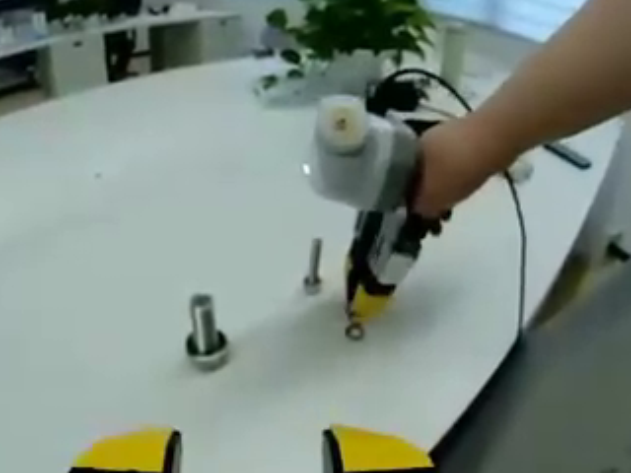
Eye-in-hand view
[request] Quick one: the point at x=152, y=8 nearer the lens than the point at x=490, y=111? Yes or no?
[reply] no
[request] Quick one: the point at x=517, y=432 nearer the lens than the point at x=562, y=207? Yes or no?
[reply] yes
[request] Quick one: the point at x=539, y=152 nearer the lens than the point at x=211, y=462? Yes or no?
[reply] no
[request] What is the depth value of the point at x=56, y=12 in cm? Number only.
[reply] 249
